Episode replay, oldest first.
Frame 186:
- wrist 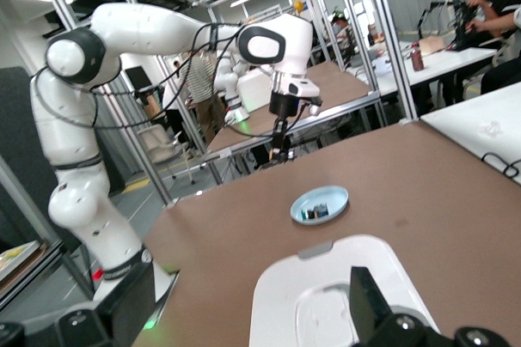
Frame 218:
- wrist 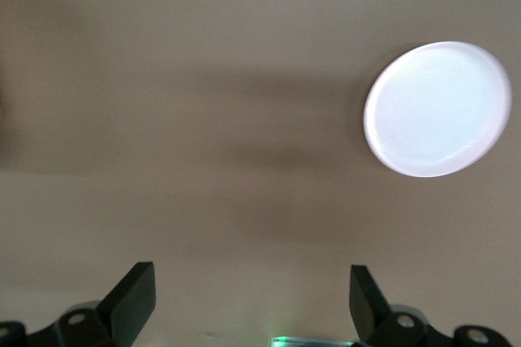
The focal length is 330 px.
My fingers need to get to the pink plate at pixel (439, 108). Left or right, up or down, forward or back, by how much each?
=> You'd move 9.3 inches to the right, 3.3 inches up and 11.9 inches forward.
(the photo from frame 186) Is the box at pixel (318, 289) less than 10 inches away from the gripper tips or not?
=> no
